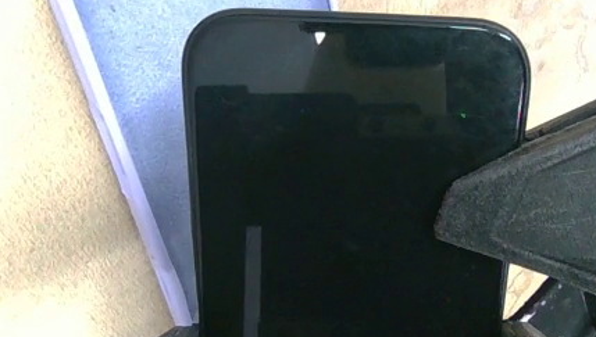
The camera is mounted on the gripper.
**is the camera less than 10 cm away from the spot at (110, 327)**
No.

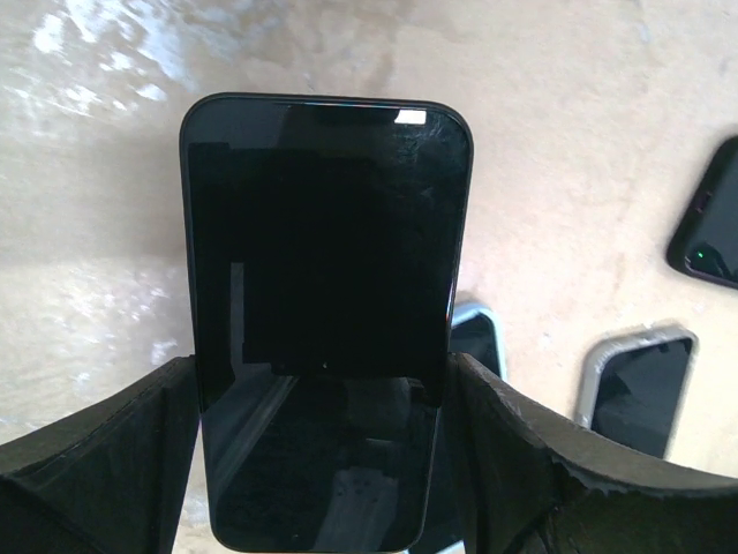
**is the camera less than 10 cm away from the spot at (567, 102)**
No.

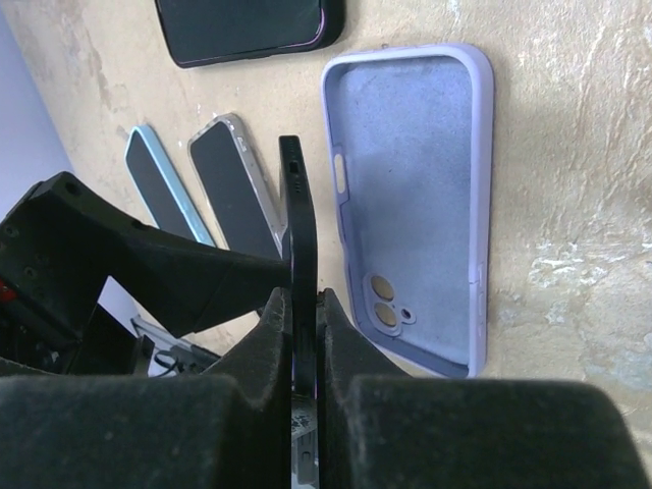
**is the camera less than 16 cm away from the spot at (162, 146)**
No.

